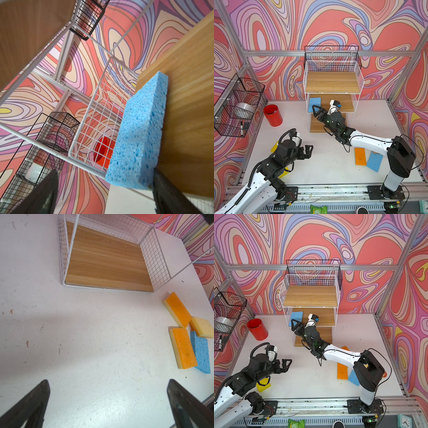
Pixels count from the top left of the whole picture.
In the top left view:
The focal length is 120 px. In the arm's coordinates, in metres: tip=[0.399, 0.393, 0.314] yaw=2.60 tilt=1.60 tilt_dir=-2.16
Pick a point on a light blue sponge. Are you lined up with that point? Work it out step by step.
Light blue sponge: at (140, 133)
Going straight down, the gripper lands at: (129, 188)
Offset right in the picture ≈ 0.032 m
Offset up in the picture ≈ 0.034 m
Picture right, in the arm's axes = (cos(yaw), sin(yaw)) = (cos(2.60), sin(2.60)) = (-0.857, 0.516)
Picture up, in the arm's axes = (-sin(yaw), cos(yaw)) = (-0.516, -0.857)
Move = offset right × picture right + offset up × picture up = 0.032 × (-0.857, 0.516) + 0.034 × (-0.516, -0.857) = (-0.045, -0.013) m
Goal = tip + move = (0.399, 0.393) + (-0.045, -0.013) = (0.354, 0.380) m
Distance to move = √((-0.045)² + (-0.013)²) = 0.047 m
Lined up (within 0.02 m)? 0.047 ≥ 0.02, so no
